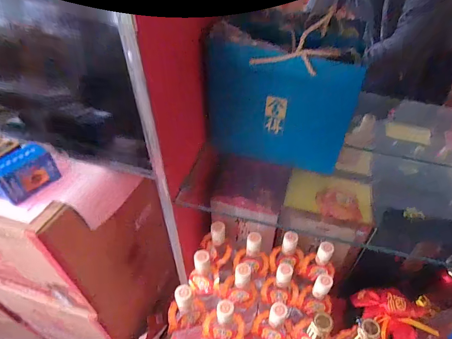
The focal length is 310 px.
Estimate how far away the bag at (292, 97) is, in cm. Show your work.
Edge pixels: (278, 11), (279, 164)
Actual size: about 25.9 cm
Size in pixels = sqrt((279 - 278)^2 + (164 - 11)^2) = 153 px
Depth = focal length * actual size / size in pixels = 310 * 25.9 / 153 = 52.5 cm
